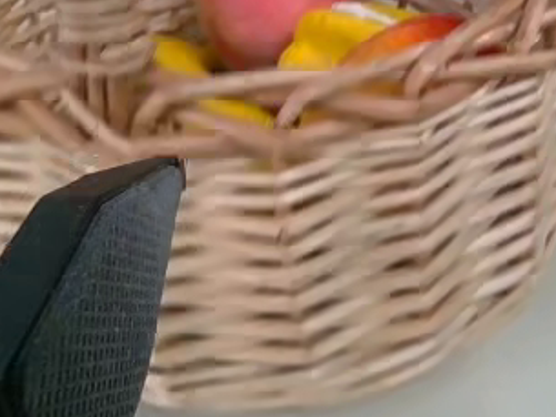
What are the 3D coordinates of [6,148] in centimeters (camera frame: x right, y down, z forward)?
(-5.9, -1.4, 16.4)

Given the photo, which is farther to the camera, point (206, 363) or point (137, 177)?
point (206, 363)

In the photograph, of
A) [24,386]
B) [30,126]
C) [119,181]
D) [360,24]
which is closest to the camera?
[24,386]

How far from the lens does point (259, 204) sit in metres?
0.157

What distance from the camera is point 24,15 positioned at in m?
0.267

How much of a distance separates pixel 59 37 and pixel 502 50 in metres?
0.097

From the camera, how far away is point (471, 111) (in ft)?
0.524

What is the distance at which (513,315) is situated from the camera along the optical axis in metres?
0.221

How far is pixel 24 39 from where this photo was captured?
0.878ft

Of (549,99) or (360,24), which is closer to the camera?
(549,99)

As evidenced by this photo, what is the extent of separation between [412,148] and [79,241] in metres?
0.098

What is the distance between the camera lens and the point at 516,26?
164mm

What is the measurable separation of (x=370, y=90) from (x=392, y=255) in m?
0.046

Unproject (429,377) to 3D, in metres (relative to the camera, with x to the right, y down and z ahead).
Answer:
(0.043, 0.048, 0.207)

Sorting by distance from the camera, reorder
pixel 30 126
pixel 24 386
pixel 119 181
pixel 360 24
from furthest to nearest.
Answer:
pixel 360 24 → pixel 30 126 → pixel 119 181 → pixel 24 386

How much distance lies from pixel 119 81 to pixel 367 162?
5.5 centimetres

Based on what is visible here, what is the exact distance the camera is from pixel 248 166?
0.506 feet

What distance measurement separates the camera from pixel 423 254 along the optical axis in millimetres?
181

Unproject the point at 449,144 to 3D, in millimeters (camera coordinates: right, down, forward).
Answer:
(40, -15, 163)

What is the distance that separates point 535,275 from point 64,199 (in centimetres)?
17.9

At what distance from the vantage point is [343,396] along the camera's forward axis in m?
0.204

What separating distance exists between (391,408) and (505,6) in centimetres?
11.2

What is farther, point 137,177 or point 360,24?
point 360,24
